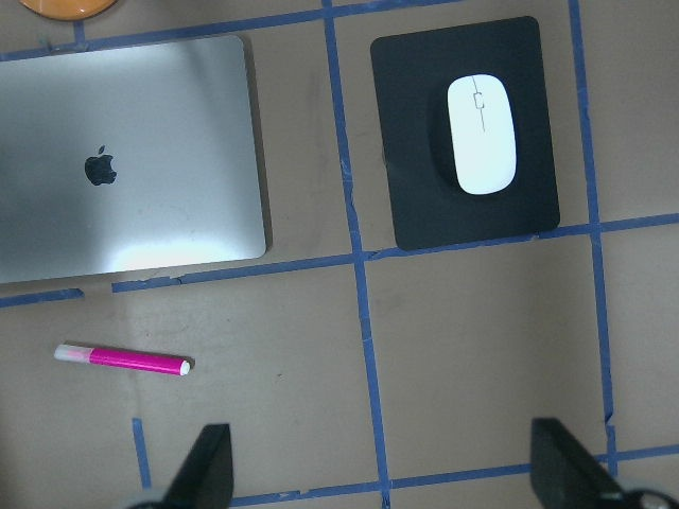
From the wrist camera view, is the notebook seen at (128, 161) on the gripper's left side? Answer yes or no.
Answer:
yes
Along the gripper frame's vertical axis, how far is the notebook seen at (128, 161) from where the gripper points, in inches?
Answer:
up 4.4 in
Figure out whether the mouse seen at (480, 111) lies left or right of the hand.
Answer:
right
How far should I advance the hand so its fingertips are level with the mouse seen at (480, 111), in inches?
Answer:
12.7 in
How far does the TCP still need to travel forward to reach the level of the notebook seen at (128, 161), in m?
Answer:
0.339 m
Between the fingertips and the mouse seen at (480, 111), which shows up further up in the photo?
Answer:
the mouse seen at (480, 111)
